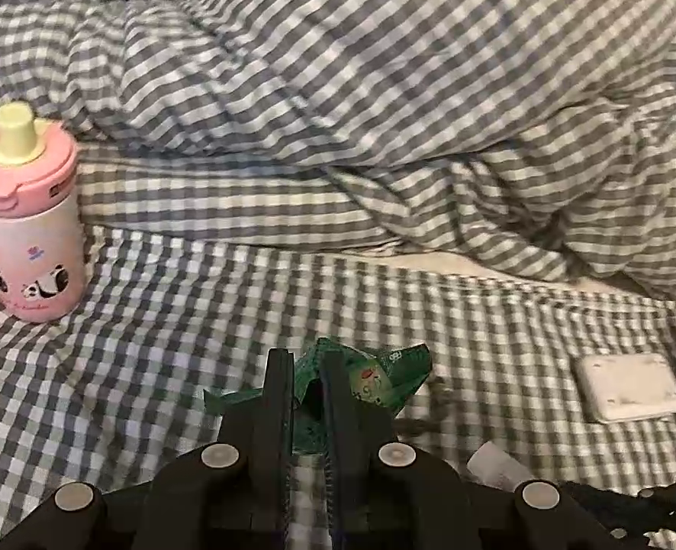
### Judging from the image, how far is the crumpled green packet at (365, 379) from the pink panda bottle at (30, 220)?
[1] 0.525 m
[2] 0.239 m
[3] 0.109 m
2

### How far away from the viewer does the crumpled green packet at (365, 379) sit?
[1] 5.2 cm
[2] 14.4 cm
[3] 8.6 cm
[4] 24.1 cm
2

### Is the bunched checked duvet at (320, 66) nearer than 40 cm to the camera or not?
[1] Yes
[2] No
1

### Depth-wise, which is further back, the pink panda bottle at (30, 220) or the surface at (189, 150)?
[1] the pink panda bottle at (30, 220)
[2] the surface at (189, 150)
2

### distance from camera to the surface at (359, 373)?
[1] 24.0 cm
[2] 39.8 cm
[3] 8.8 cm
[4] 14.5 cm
4

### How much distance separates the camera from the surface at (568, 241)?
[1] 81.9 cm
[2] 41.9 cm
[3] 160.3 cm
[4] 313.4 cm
2

